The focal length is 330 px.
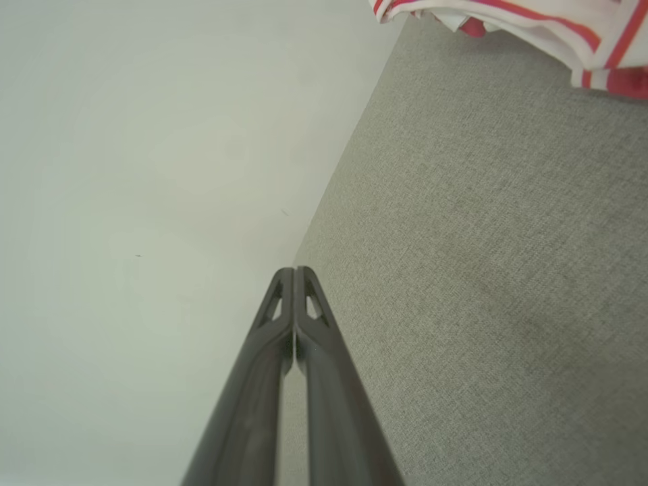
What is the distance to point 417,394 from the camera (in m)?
0.203

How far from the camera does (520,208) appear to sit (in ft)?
0.603

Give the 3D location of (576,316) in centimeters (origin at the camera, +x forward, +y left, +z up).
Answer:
(14.3, -10.8, -3.2)

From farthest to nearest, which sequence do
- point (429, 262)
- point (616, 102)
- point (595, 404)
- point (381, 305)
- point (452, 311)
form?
1. point (381, 305)
2. point (429, 262)
3. point (452, 311)
4. point (616, 102)
5. point (595, 404)

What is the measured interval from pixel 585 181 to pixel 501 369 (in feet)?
0.318

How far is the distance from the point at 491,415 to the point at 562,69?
18.8 cm

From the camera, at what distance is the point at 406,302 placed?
239 mm

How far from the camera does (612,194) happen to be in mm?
147

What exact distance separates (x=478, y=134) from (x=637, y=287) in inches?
5.36

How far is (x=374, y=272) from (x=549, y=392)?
0.159m

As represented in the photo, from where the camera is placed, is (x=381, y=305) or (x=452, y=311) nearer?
(x=452, y=311)

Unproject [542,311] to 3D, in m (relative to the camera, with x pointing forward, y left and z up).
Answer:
(0.156, -0.101, -0.032)

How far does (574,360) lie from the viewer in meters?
0.138

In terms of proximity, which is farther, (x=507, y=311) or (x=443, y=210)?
(x=443, y=210)

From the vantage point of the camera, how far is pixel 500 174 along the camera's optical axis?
0.203 m

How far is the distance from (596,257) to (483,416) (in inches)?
3.56

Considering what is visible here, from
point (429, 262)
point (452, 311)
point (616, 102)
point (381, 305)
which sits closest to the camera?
point (616, 102)

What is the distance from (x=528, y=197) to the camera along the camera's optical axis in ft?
0.594

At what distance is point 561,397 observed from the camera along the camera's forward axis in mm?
137

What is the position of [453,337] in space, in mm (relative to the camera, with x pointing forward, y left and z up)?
(193, -76, -55)

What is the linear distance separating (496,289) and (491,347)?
1.23 inches

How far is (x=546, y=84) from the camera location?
7.76 inches

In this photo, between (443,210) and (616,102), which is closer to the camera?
(616,102)
